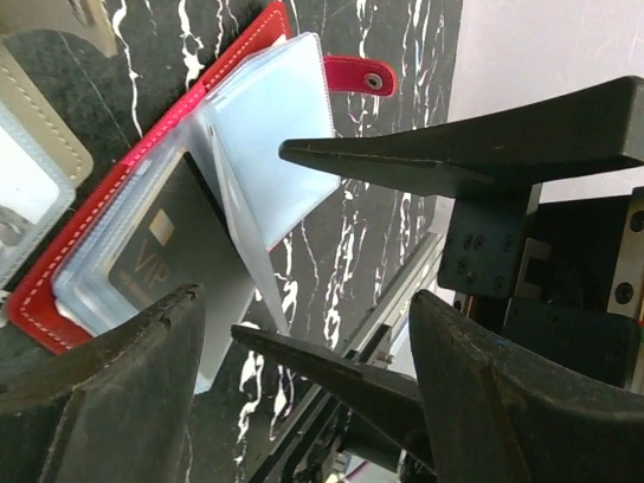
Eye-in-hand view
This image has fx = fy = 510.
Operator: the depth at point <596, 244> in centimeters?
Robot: 15.7 centimetres
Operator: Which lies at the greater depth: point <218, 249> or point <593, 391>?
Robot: point <218, 249>
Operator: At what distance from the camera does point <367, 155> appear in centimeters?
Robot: 17.6 centimetres
